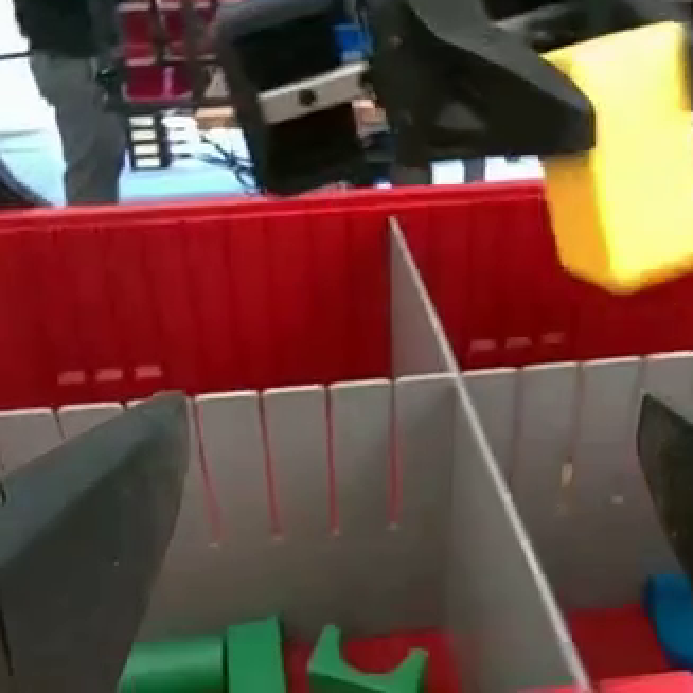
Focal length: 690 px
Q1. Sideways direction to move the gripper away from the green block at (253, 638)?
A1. Right.

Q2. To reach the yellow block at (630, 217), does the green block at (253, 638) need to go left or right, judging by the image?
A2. Right.

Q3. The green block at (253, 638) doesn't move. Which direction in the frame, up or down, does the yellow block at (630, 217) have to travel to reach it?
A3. Down.

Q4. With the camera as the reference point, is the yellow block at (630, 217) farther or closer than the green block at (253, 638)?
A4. Closer.

